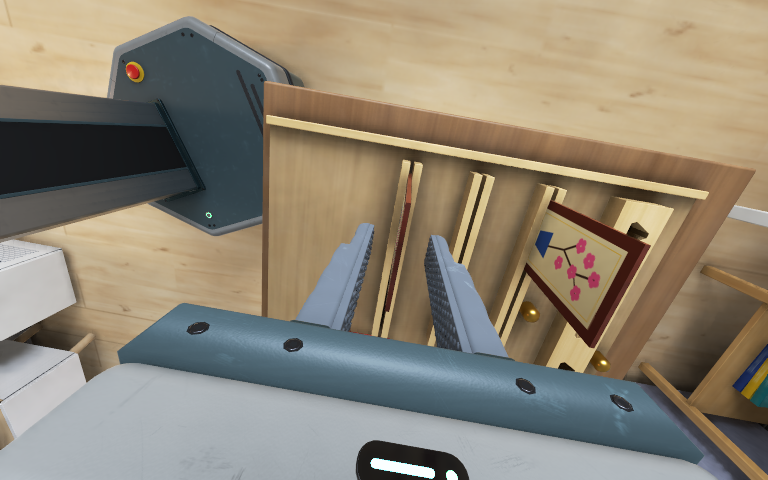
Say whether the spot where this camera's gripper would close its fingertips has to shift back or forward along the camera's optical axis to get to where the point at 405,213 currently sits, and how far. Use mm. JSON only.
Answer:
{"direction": "back", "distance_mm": 44}

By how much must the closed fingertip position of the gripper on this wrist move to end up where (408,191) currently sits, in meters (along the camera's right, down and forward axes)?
(0.005, -0.037, -0.014)

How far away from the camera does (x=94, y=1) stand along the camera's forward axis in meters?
0.908

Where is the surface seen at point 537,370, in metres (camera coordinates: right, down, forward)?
(0.041, 0.035, 0.075)

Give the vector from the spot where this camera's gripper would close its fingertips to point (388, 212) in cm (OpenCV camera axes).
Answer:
(-0.7, -3.4, 10.1)

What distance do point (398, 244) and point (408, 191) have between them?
4.4cm

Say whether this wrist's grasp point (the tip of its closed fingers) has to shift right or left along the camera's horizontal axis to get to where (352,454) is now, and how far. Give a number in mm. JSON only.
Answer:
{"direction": "left", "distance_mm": 17}

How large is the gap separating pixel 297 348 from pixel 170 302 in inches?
63.57

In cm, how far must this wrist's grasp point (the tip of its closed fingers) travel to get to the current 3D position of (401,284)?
14.2

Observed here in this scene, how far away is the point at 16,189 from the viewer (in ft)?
1.466

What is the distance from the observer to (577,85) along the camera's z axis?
900 mm

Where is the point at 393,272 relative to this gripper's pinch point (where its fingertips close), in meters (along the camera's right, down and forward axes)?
(-0.006, 0.018, -0.029)

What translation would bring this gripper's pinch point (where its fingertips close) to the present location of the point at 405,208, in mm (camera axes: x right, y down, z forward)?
(1, -22, -45)

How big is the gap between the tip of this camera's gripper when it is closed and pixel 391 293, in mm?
40

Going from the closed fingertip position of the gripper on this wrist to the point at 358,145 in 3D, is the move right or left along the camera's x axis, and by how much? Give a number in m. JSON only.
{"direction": "left", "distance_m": 0.038}

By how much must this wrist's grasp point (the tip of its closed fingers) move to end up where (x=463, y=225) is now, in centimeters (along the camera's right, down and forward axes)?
(7.0, -1.8, 7.8)

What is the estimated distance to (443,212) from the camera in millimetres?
305

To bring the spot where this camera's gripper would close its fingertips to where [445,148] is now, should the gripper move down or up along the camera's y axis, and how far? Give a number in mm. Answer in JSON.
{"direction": "up", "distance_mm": 93}

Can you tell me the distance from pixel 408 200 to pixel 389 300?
0.067 metres

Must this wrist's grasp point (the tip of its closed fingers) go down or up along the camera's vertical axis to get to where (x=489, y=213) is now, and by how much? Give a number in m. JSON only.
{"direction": "up", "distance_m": 0.032}
